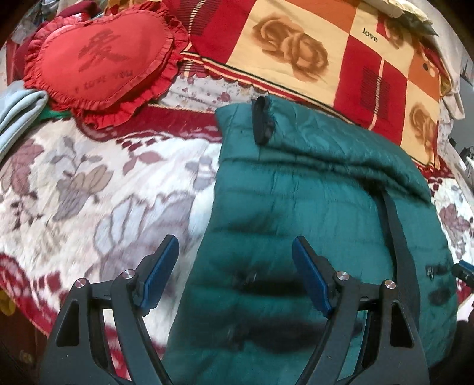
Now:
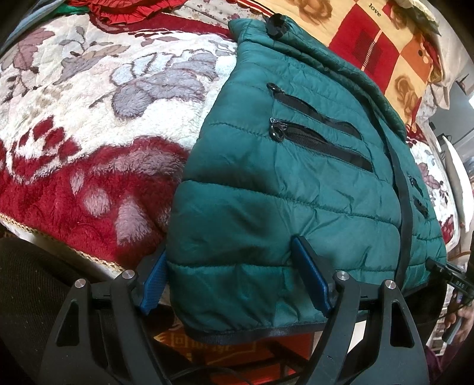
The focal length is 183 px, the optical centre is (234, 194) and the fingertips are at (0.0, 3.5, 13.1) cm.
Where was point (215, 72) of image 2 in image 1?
[188, 234]
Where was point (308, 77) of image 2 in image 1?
[306, 202]
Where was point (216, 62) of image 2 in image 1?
[192, 209]
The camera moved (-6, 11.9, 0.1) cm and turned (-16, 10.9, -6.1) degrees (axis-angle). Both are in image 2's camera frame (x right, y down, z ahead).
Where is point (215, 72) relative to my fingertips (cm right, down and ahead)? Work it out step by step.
Match in image 1: (188, 234)
Lens distortion: too large to triangulate
Depth ≈ 16.5 cm
Right of the camera ≈ -2.1 cm
Down from the camera ≈ -13.1 cm
Offset = (right, down, depth) − fingertips = (-2.1, -13.1, 16.5) − (0.0, 3.5, 13.1) = (-2.1, -16.6, 3.4) cm
Between the fingers? no
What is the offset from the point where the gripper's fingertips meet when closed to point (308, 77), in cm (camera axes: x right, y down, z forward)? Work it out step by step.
Match in image 1: (306, 202)
Lens distortion: too large to triangulate
Depth ≈ 17.8 cm
Right of the camera ≈ 9.0 cm
Down from the camera ≈ -14.3 cm
Offset = (right, down, depth) − fingertips = (9.0, -14.3, 17.8) − (0.0, 3.5, 13.1) = (9.0, -17.8, 4.7) cm
Between the fingers? no
